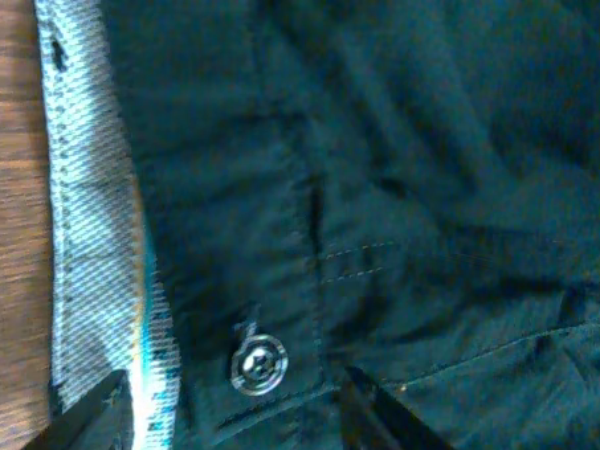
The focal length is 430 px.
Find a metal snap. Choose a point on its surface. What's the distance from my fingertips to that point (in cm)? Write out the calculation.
Where the fingertips would meet: at (236, 390), depth ≈ 9.5 cm
Metal snap: at (258, 364), depth ≈ 11.1 cm
Ahead = object depth − fingertip depth = 11.1 − 9.5 = 1.6 cm
Right of the fingertips ≈ 0.6 cm
Down from the fingertips ≈ -0.1 cm
Straight-line distance = √(ahead² + right² + down²) = √(1.6² + 0.6² + (-0.1)²) = 1.7 cm
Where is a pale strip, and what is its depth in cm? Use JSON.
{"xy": [85, 238], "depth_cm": 9.3}
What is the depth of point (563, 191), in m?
0.175
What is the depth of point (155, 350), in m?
0.100
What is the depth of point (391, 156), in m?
0.136
